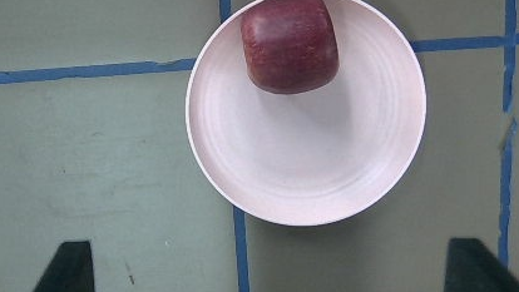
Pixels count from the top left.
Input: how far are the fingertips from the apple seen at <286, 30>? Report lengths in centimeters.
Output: 27.2
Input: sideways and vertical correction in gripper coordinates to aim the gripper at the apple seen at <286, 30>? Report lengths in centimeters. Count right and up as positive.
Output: 2.5, 4.3
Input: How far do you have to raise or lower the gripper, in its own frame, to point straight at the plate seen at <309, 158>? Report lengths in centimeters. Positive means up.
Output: -7.1
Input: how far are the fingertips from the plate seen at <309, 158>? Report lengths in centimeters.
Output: 35.2
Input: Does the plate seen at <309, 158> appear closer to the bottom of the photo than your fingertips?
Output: no
